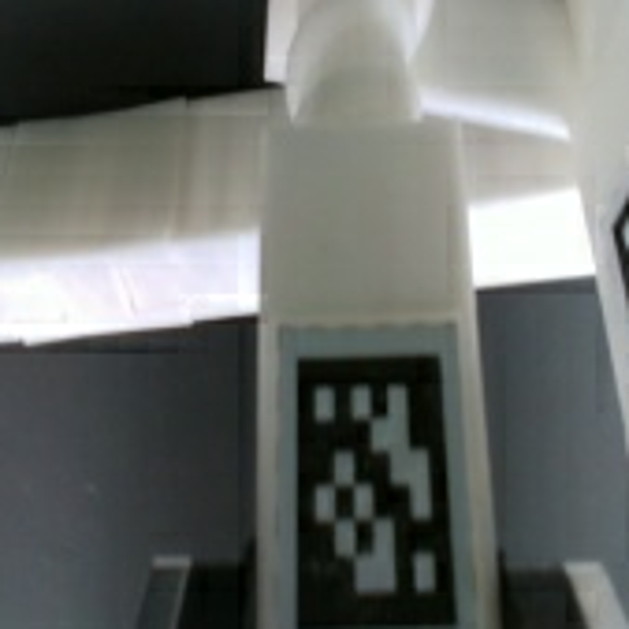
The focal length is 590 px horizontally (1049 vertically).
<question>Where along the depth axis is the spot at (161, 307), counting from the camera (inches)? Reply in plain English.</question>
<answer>Seen from the camera, the spot at (161, 307) lies at a depth of 6.4 inches.</answer>
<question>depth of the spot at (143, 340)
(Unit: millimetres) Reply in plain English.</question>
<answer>The spot at (143, 340) appears at a camera distance of 226 millimetres.</answer>
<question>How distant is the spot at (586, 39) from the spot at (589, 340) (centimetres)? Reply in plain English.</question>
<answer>The 3D distance between the spot at (589, 340) and the spot at (586, 39) comes to 11.7 centimetres.</answer>
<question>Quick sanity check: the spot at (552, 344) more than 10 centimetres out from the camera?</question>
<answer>Yes</answer>
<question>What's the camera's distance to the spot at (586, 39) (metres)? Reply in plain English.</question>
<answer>In this image, the depth of the spot at (586, 39) is roughly 0.118 metres.</answer>
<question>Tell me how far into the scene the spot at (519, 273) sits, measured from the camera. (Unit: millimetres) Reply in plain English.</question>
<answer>The spot at (519, 273) sits 146 millimetres from the camera.</answer>
